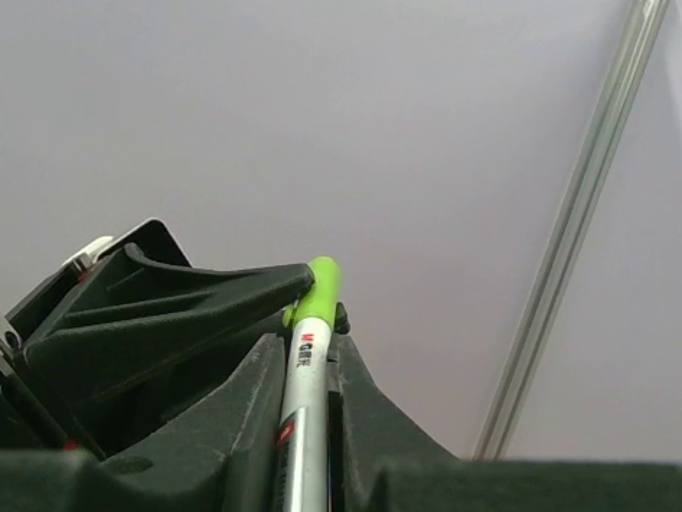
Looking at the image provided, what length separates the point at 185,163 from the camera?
0.62m

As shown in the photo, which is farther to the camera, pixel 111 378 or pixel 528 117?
pixel 528 117

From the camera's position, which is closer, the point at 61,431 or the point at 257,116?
the point at 61,431

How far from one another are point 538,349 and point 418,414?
0.20 m

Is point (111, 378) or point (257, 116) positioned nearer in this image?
point (111, 378)

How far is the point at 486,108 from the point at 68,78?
478mm

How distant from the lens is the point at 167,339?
171 mm

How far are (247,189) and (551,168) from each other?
0.43 metres

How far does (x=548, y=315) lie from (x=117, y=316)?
787 millimetres

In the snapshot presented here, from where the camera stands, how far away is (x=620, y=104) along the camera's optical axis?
2.787ft

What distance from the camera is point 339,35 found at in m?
0.66

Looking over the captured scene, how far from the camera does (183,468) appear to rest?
0.07m

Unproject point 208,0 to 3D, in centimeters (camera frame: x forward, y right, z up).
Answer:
(59.6, -12.8, 24.5)

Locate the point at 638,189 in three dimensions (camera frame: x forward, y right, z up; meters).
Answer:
(0.819, 0.390, 0.087)

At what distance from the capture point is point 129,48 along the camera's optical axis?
57.4 centimetres

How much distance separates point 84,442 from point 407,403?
0.68 metres

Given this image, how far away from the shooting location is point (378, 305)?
30.09 inches

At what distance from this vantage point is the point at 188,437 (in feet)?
0.28

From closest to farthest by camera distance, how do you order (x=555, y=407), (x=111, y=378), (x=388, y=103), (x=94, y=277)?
(x=111, y=378) → (x=94, y=277) → (x=388, y=103) → (x=555, y=407)

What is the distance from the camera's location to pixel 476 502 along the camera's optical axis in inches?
1.34

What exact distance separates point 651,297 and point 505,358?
0.701 ft

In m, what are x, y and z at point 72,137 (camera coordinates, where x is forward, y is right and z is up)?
(0.569, -0.248, 0.109)

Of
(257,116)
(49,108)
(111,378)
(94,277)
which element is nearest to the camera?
(111,378)
